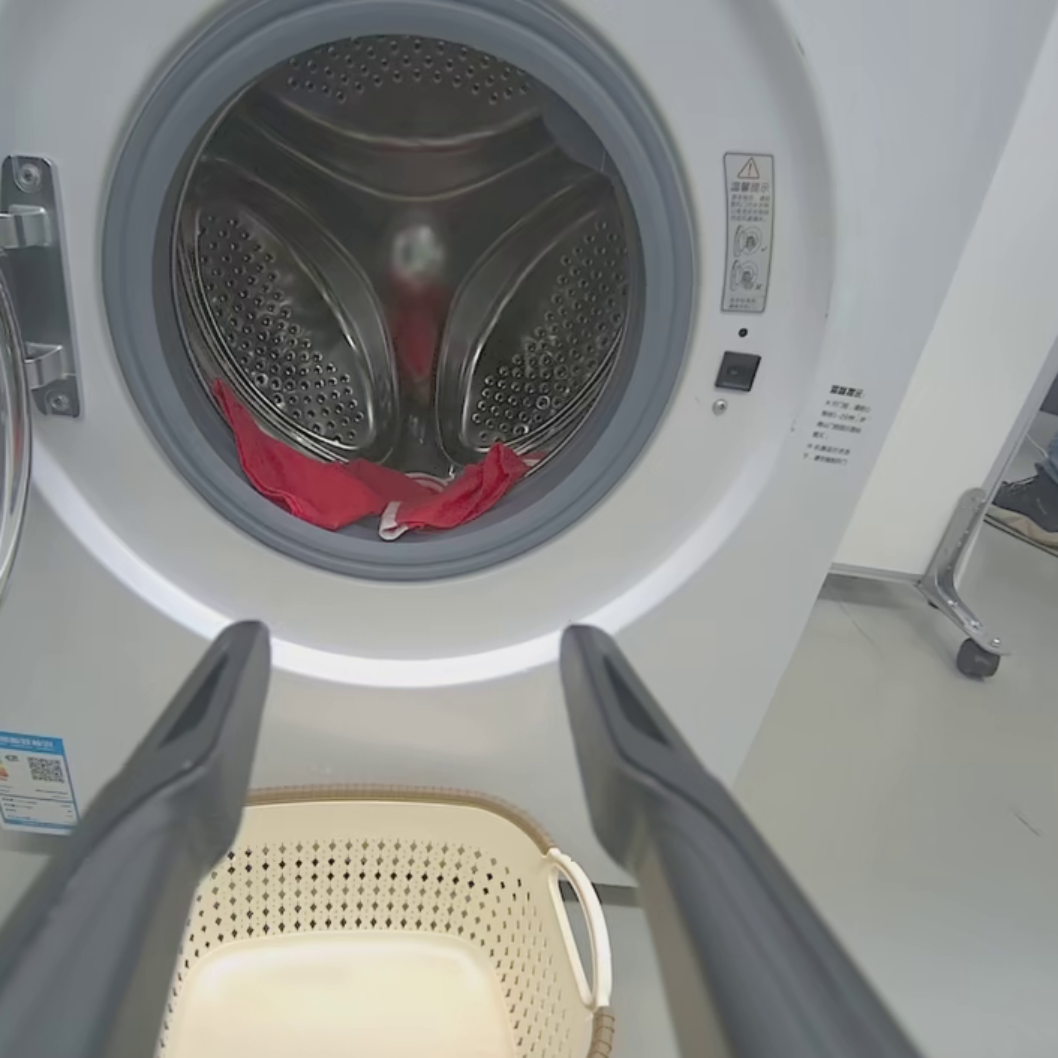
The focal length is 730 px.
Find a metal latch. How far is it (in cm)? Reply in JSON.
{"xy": [24, 228], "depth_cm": 37.2}
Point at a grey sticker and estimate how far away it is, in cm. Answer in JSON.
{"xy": [750, 165], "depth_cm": 36.1}
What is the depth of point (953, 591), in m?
1.120
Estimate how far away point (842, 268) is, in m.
0.369
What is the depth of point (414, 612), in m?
0.494
